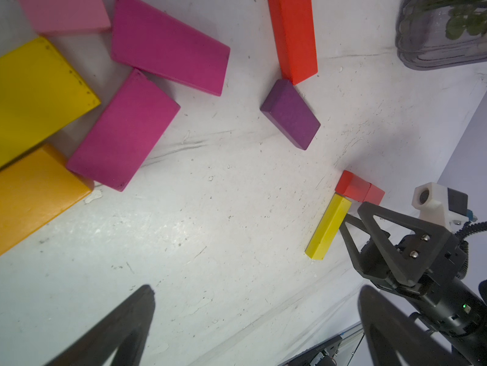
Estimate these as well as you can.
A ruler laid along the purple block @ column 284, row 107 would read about six centimetres.
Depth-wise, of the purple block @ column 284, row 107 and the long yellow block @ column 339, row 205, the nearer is the purple block.
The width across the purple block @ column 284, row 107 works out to three centimetres.
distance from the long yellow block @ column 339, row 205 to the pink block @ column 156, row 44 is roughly twenty-five centimetres
